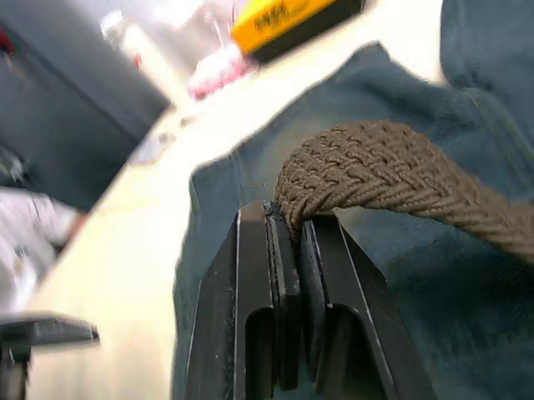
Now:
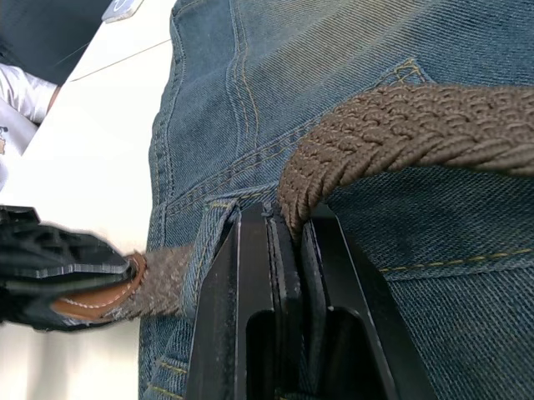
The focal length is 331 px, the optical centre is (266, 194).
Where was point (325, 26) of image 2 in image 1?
hidden
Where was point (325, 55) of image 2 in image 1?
hidden
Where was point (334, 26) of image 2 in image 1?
hidden
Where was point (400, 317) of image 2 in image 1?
on the gripper
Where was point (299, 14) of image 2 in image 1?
hidden
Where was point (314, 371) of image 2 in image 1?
on the gripper
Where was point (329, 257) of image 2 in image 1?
on the gripper
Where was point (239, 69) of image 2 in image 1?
hidden
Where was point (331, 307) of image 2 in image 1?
on the gripper
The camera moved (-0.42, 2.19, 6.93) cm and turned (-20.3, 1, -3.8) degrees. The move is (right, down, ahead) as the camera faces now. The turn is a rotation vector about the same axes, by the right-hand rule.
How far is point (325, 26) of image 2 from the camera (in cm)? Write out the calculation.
Match in image 1: hidden, so can't triangulate
Depth ~ 16.8 cm
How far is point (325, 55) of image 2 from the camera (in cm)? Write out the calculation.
Match in image 1: hidden, so can't triangulate
Depth ~ 15.9 cm
